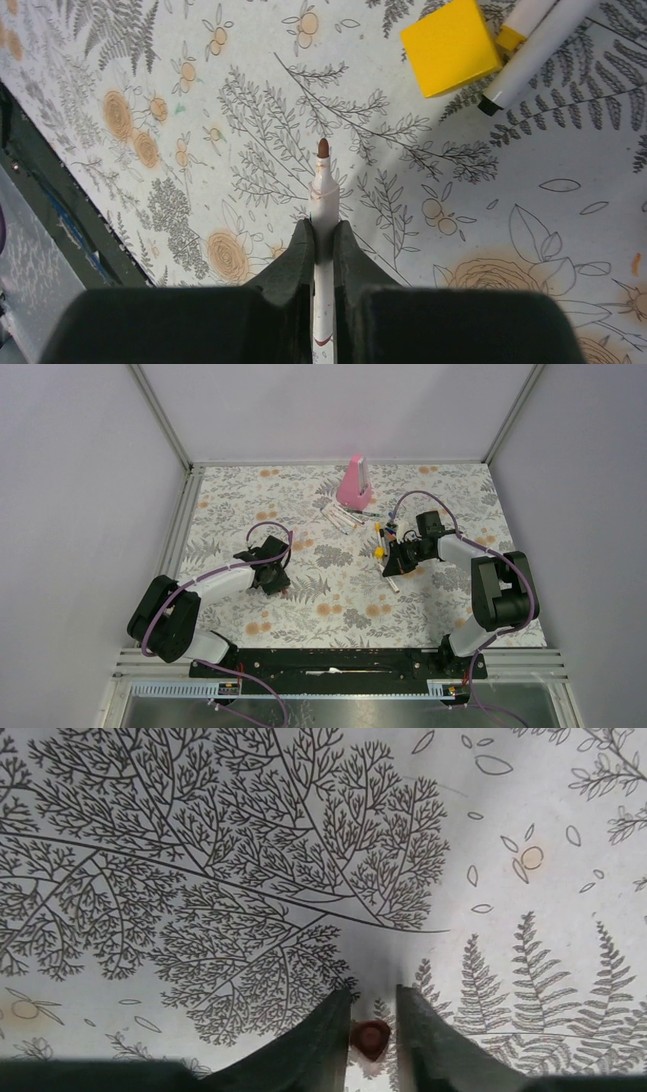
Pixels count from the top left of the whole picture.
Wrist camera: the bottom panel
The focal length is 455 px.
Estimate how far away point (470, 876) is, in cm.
13.9
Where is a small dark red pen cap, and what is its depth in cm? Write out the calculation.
Position in the image: (370, 1037)
Edges: (358, 1051), (382, 1021)
Apparent size = √((382 − 358)² + (1051 − 1021)²) = 38 px
True size ≈ 1.3 cm
Depth = focal length × true size ÷ apparent size = 455 × 1.3 ÷ 38 = 15.6 cm
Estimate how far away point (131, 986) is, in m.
0.135
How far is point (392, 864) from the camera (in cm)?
13.2
